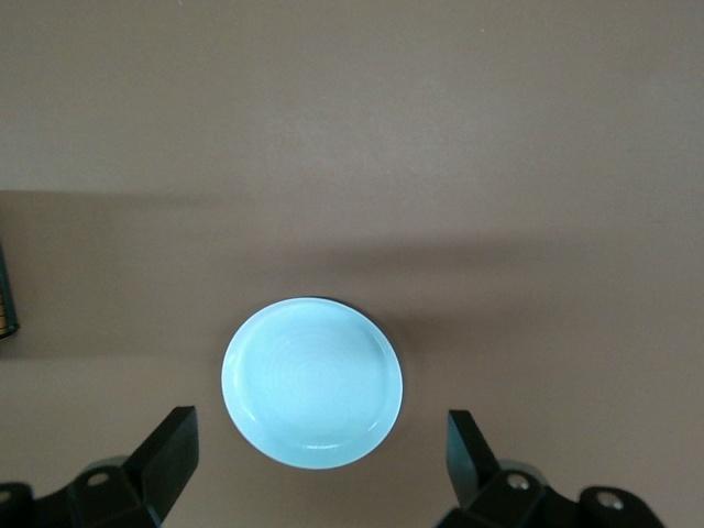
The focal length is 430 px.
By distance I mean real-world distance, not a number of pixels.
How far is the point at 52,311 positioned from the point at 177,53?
305 mm

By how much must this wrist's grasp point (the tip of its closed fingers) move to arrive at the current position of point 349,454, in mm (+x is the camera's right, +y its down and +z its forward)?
(5, 138, 280)

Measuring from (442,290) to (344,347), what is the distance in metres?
0.114

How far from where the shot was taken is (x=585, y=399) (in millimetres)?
426

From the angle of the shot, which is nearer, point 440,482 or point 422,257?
point 422,257

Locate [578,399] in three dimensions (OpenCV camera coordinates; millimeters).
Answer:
(225, 135, 426)

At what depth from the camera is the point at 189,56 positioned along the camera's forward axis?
0.402 meters

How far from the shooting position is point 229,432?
46.7 cm

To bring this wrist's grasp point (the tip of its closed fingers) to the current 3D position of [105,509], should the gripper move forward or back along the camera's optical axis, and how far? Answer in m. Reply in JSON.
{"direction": "back", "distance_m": 0.069}

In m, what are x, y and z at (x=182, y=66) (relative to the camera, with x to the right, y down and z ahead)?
(-0.165, -0.191, 0.404)

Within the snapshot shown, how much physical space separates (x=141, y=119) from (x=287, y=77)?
0.498 ft

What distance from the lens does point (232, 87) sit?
404mm

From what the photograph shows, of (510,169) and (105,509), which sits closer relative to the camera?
(105,509)

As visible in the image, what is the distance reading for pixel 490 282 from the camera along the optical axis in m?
0.414

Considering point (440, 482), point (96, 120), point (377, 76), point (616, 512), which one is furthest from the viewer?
point (440, 482)

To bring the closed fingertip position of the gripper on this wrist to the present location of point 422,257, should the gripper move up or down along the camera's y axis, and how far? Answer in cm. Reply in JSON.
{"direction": "up", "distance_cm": 6.7}

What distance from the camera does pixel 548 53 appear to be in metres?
0.376

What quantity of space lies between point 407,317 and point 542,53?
272 mm

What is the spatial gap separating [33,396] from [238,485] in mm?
254

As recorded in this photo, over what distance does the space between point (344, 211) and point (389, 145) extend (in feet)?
0.247

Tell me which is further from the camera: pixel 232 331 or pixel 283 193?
pixel 232 331

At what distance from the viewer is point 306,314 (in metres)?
0.433

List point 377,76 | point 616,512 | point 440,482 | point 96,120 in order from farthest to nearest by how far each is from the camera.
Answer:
point 440,482
point 96,120
point 377,76
point 616,512

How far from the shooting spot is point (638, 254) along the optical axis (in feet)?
1.306

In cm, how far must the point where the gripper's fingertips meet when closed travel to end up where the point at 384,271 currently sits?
26.6

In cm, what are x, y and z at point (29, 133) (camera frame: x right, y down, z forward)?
(-33.0, -13.4, 42.8)

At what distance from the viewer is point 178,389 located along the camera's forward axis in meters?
0.463
